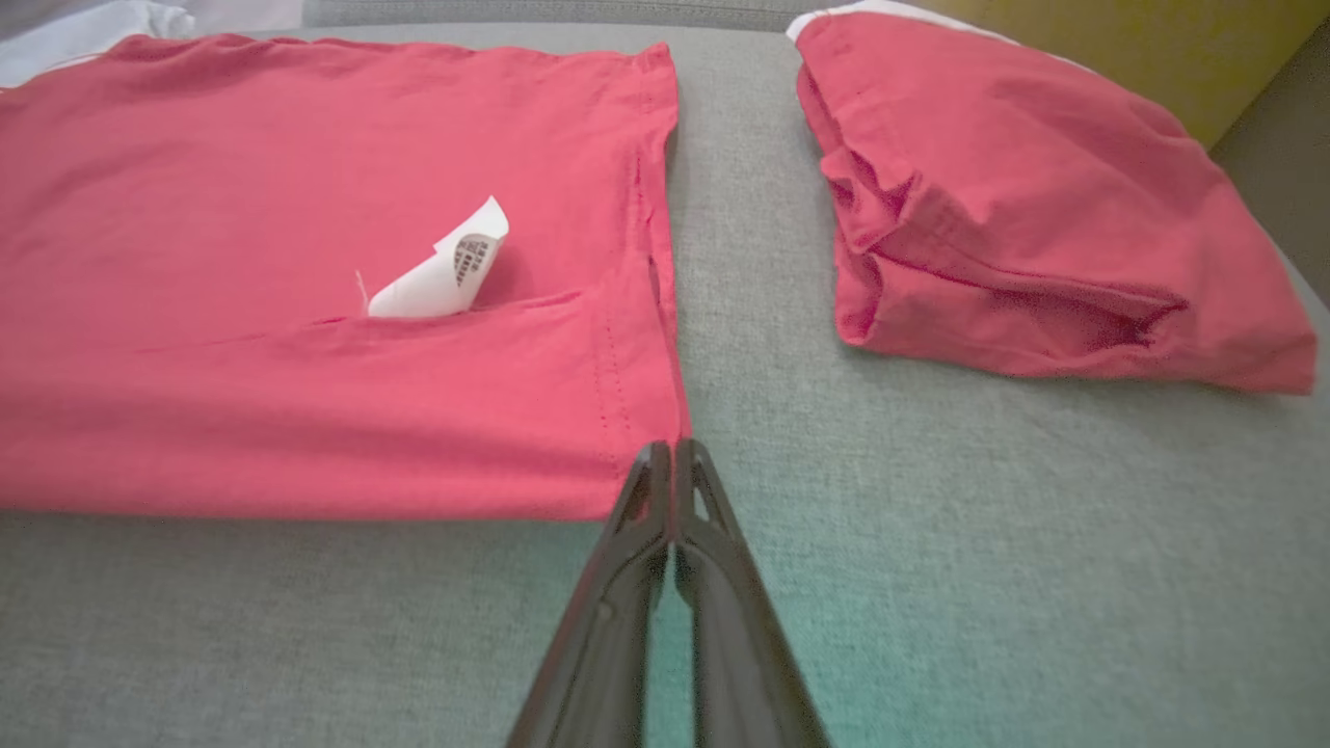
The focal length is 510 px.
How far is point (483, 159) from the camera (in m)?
0.202
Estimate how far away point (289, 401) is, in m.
0.123
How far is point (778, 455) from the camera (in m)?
0.145
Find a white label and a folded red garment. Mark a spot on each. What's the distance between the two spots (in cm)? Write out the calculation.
White label: pixel (442, 270), depth: about 14.5 cm
Folded red garment: pixel (1039, 208), depth: about 14.9 cm
Offset across the image: about 17.5 cm
Depth offset = 14.9 - 14.5 = 0.4 cm
Distance = sqrt(offset across the image^2 + depth offset^2) = sqrt(17.5^2 + 0.4^2) = 17.5 cm
